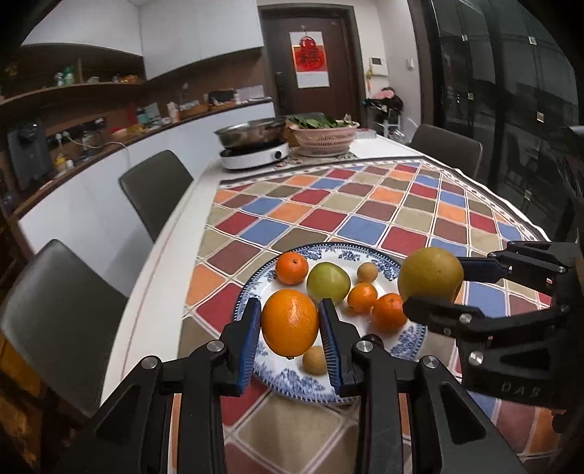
Along the viewing direction, how far away is the hotpot cooker at <254, 146>?
(A) 147.3 centimeters (B) 67.9 centimeters (C) 319.6 centimeters
B
Is the camera closer to the spot at pixel <203, 86> than to the white table at <164, 255>?
(A) No (B) Yes
A
What's the range from the camera to the grapefruit at <430, 279>?
(A) 11.6 centimeters (B) 6.3 centimeters
A
Tell me the distance from the viewpoint to the blue-and-white plate at <339, 252>.
(A) 14.2 centimeters (B) 30.9 centimeters
B
How far are the spot at pixel <246, 338> and the checkered tablecloth at <365, 208> from each other?
(A) 407.1 centimeters (B) 185.9 centimeters (C) 84.9 centimeters (D) 38.7 centimeters
D
